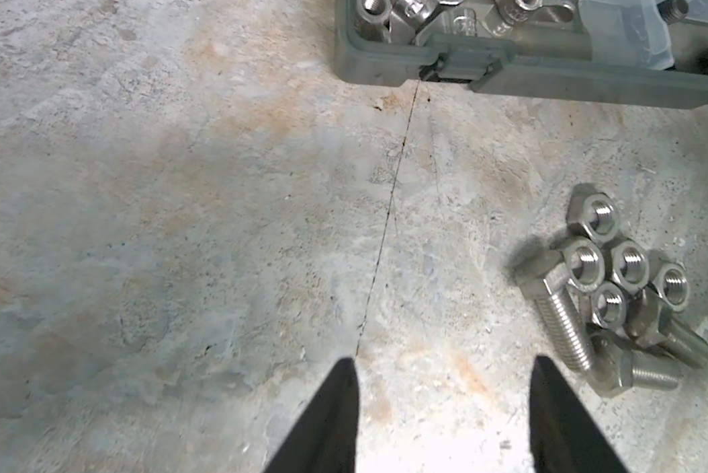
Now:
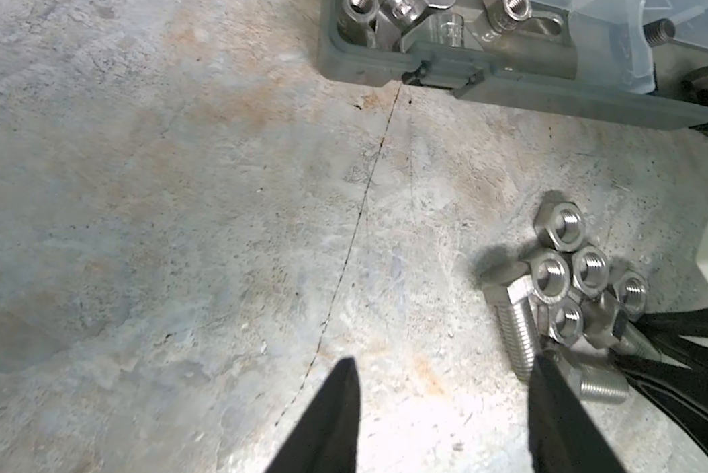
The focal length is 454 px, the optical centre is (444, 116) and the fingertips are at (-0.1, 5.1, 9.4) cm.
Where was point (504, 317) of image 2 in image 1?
[544, 309]
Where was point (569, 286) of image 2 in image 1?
[607, 277]
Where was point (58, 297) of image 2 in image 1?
[99, 315]
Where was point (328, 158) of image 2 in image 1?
[353, 161]
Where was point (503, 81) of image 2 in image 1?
[520, 67]
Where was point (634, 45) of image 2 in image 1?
[649, 24]
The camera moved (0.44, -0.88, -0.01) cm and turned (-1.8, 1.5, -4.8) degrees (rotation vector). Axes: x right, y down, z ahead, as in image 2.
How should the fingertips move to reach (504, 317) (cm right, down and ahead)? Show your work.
Match in image 1: (544, 309)
Lens distortion: small, but non-square pixels can throw off triangulation
Depth ≈ 21.4 cm
Right of the camera ≈ 2.8 cm
Down from the camera ≈ 8.8 cm
Offset = (right, down, depth) - fingertips = (2.8, 8.8, 21.4) - (-0.1, 5.1, 9.4) = (2.9, 3.7, 12.0) cm
If I closed now, would that point be between the fingertips? no
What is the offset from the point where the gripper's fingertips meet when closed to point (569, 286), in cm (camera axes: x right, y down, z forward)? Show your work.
Match in image 1: (607, 277)
Lens distortion: small, but non-square pixels can throw off triangulation
Depth ≈ 23.5 cm
Right of the camera ≈ 6.5 cm
Down from the camera ≈ 8.2 cm
Offset = (right, down, depth) - fingertips = (6.5, 8.2, 23.5) - (-0.1, 5.1, 9.4) = (6.6, 3.1, 14.1) cm
If I closed now, would that point be between the fingertips? no
